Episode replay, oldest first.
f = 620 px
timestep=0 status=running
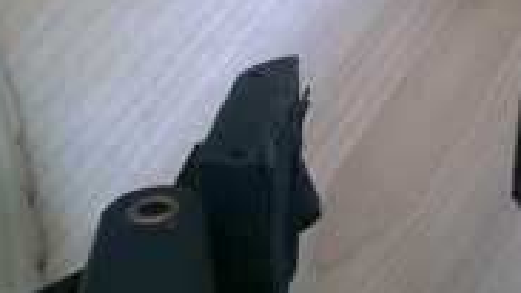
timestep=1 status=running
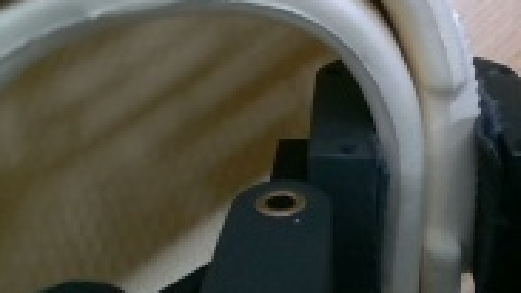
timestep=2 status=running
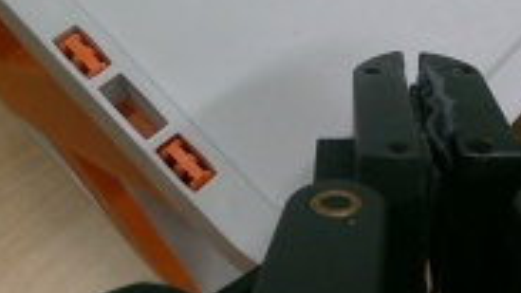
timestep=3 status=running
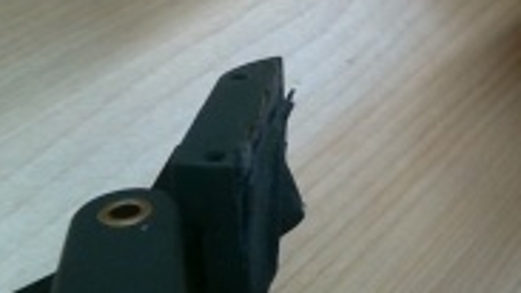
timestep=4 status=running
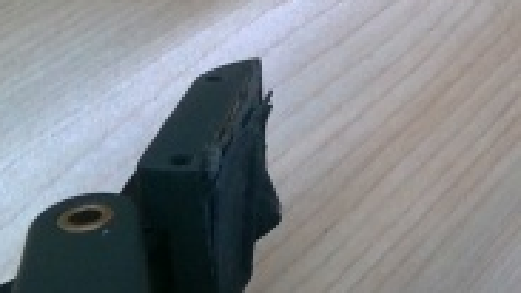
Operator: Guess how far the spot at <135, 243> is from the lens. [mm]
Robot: 70
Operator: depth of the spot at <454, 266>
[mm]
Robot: 160
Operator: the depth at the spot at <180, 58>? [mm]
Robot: 162
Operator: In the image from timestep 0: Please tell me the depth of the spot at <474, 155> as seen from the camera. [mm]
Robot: 167
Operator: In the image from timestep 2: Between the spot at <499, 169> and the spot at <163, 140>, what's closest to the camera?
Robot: spot at <499, 169>
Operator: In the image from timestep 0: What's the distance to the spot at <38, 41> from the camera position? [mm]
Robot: 168
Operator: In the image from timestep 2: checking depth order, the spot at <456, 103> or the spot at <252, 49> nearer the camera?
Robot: spot at <456, 103>
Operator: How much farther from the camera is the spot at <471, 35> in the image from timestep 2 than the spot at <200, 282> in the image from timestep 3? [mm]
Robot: 42
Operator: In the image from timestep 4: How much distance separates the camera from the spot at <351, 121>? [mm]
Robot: 165
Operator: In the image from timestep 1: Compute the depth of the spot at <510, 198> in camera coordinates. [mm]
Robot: 76
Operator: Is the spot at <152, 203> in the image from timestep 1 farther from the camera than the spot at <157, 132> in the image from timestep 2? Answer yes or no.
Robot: yes
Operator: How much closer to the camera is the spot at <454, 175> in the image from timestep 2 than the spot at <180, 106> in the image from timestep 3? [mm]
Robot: 102
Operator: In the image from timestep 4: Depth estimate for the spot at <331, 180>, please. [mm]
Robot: 160
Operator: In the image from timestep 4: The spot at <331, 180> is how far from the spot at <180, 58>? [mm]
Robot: 50
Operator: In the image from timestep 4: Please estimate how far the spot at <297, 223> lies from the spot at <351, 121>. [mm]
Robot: 31
